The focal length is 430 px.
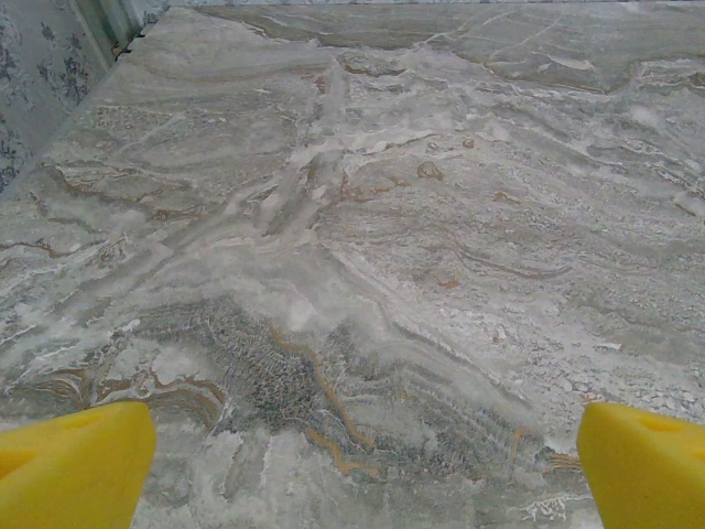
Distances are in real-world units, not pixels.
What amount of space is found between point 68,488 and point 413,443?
10.6 centimetres

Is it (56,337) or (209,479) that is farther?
(56,337)

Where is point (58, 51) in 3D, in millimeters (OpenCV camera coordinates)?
(-235, -172, 345)

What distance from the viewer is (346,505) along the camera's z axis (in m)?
0.136

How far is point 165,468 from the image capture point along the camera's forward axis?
145 mm

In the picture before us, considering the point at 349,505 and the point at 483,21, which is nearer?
the point at 349,505

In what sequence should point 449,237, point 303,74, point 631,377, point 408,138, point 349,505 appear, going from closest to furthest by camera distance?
point 349,505
point 631,377
point 449,237
point 408,138
point 303,74

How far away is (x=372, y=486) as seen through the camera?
14.0 centimetres

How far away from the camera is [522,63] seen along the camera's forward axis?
0.300 metres

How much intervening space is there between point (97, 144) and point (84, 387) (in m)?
0.163

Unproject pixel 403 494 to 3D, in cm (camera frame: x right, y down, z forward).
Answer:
(1.7, 7.4, 13.8)

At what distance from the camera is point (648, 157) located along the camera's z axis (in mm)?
234

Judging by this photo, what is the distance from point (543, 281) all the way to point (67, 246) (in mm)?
225

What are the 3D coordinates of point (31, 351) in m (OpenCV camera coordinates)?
(-0.130, 0.035, 0.175)

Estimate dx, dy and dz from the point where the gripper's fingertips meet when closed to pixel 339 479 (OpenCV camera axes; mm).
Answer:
(-5, 36, 48)

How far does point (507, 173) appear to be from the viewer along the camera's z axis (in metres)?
0.231

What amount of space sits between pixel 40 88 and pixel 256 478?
1.100 feet

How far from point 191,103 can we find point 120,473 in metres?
0.259

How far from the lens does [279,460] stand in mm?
146

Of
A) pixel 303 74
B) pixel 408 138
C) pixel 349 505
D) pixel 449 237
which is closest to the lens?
pixel 349 505

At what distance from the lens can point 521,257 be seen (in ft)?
0.641

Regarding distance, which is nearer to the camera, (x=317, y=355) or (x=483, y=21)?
(x=317, y=355)

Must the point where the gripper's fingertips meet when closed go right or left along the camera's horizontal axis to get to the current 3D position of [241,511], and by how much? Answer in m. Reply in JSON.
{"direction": "left", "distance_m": 0.036}

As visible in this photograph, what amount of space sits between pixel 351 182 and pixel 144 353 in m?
0.129

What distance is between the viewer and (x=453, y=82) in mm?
288

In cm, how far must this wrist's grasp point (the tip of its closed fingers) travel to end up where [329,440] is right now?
6.2

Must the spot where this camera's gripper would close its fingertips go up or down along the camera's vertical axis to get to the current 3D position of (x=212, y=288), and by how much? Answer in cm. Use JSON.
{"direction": "up", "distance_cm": 2.4}
